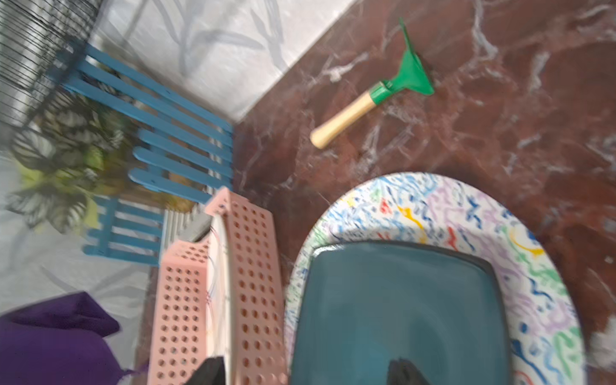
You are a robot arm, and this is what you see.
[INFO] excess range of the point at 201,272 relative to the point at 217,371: 42 centimeters
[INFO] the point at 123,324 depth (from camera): 72 centimeters
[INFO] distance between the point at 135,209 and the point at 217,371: 72 centimeters
